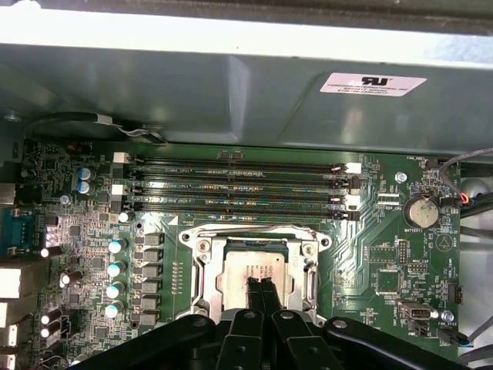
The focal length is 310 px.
Q: If the coin battery at pixel x=420, y=209 slides left in the image, does the sideways gap between it and the cpu get smaller?
A: yes
Q: If you cut out the coin battery at pixel x=420, y=209 and the cpu and pasted them in a row keeping their left-to-right order, which would be leftmost, the coin battery at pixel x=420, y=209 or the cpu?
A: the cpu
Q: If this photo were flipped upside down, would the cpu appear below the coin battery at pixel x=420, y=209?
A: no
